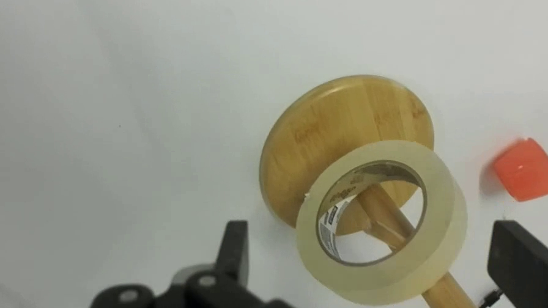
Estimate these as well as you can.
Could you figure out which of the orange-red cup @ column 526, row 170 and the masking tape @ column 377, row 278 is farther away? orange-red cup
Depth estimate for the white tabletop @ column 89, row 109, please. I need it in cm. 33.2
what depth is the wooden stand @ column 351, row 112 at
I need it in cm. 37.3
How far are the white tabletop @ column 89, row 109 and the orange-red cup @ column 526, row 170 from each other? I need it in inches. 15.2
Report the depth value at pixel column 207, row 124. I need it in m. 0.361
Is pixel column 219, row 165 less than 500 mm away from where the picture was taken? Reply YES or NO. YES.
